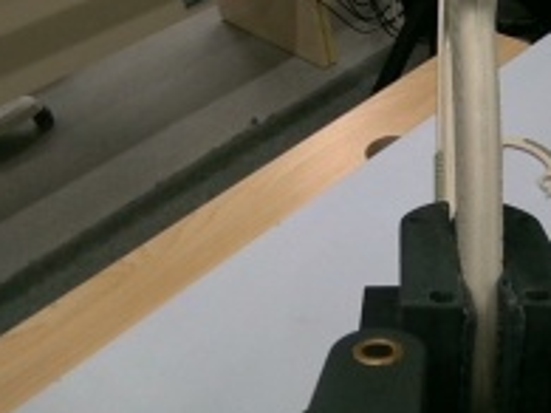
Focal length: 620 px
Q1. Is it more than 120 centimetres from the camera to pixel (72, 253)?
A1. Yes.

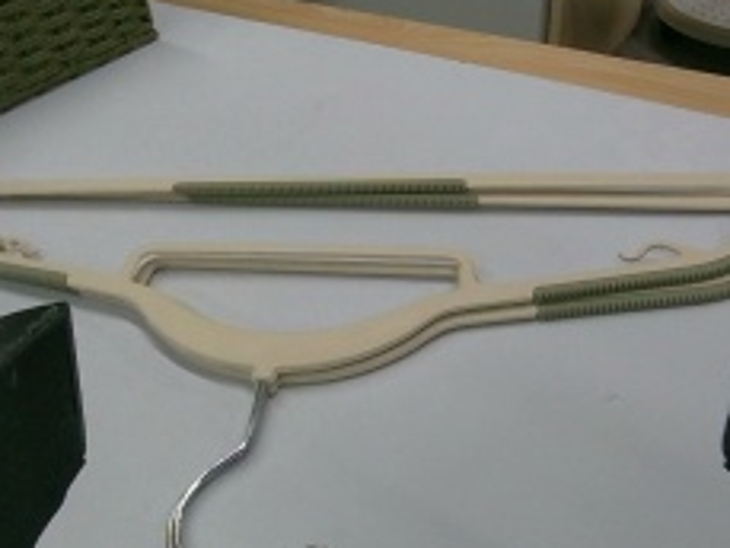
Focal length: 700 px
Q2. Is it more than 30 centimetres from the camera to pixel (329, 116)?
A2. Yes.

